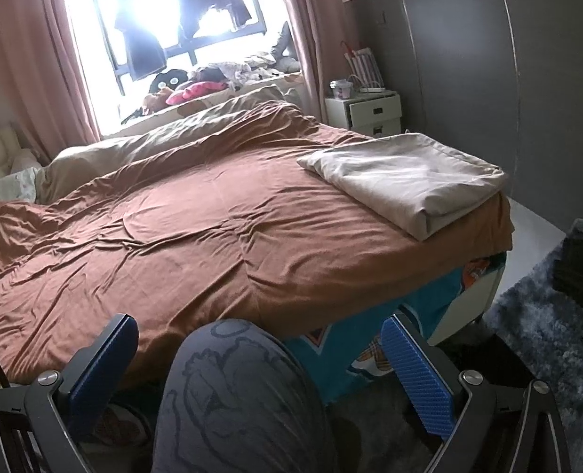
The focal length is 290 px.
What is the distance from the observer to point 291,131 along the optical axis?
92.0cm

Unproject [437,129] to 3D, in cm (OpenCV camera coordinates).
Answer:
(93.7, -66.5, 164.9)

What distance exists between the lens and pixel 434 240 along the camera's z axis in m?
0.39

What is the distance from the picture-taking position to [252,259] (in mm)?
407

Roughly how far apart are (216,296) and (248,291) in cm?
4.0

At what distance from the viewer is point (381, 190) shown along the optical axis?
441 millimetres

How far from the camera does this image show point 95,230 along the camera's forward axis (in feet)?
2.01

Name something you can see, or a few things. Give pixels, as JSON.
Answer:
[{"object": "folded cloth", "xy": [410, 178]}]

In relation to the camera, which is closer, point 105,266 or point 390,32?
point 105,266

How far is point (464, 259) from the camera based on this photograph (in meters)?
0.42

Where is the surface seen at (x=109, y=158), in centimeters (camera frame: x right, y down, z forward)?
(-66.9, -29.3, 93.9)

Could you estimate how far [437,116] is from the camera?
1.59m

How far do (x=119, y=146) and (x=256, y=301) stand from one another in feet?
3.11

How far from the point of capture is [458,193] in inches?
15.38

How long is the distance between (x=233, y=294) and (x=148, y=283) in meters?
0.14

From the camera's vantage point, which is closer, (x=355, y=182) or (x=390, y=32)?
(x=355, y=182)

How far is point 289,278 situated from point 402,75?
6.115ft

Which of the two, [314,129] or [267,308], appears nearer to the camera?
[267,308]
